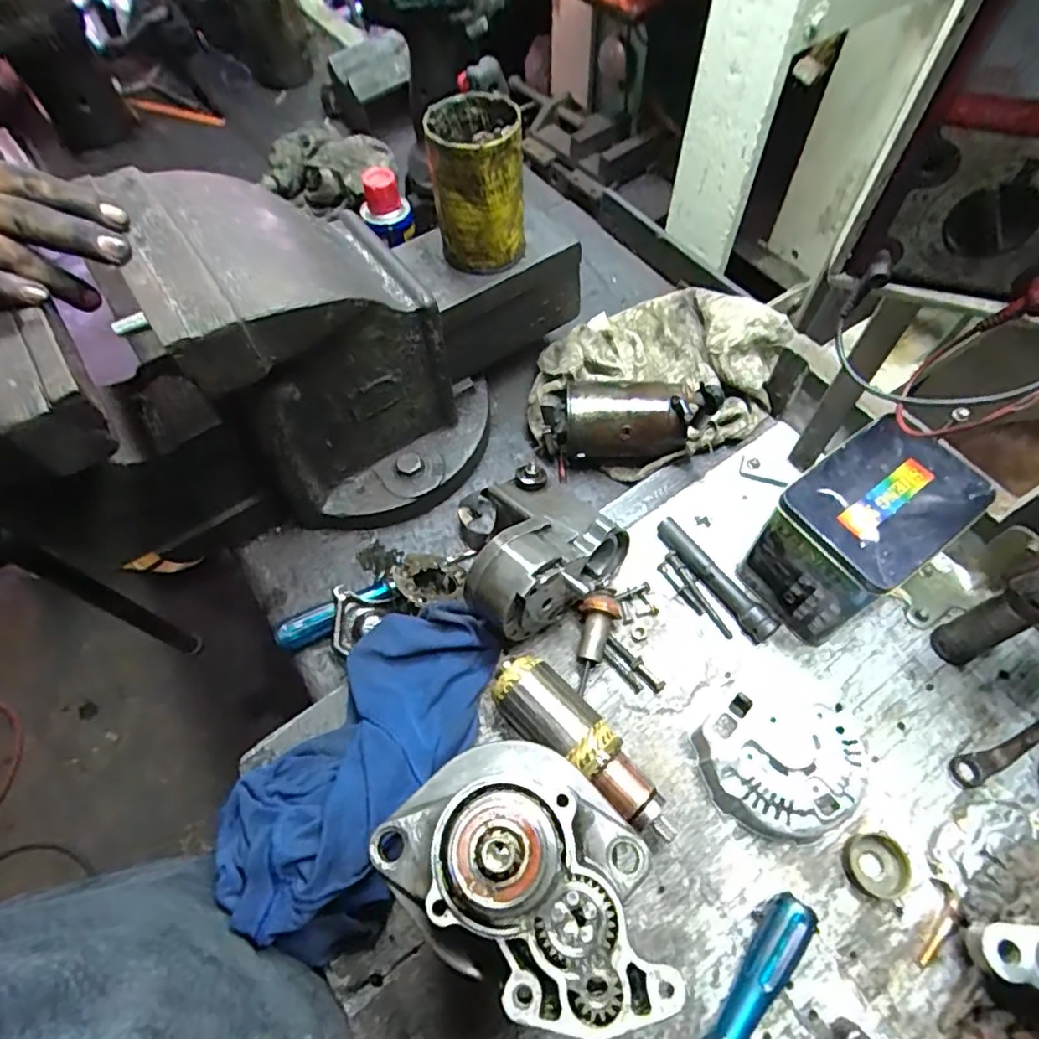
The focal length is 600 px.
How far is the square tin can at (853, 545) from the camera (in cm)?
46.2
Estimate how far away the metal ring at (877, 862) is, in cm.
40.9
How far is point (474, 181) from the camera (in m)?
0.47
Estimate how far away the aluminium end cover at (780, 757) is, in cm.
43.3
